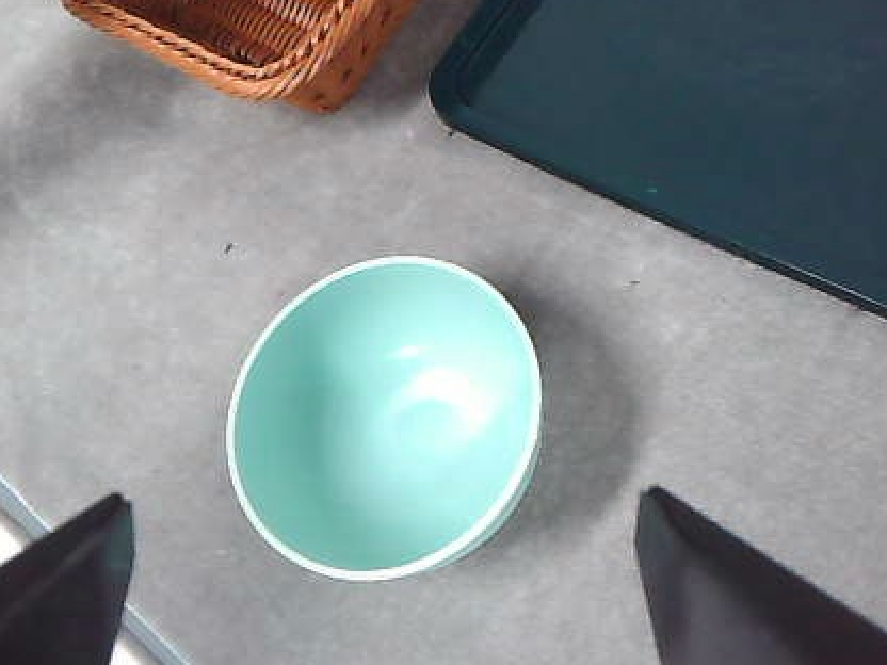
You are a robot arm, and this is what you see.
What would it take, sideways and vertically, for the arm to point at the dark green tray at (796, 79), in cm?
right 16.8 / up 1.0

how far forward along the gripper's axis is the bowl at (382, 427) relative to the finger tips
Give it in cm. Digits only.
24.9

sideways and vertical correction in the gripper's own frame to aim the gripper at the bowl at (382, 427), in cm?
left 0.1 / down 12.6

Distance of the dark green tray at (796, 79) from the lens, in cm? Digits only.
39.5

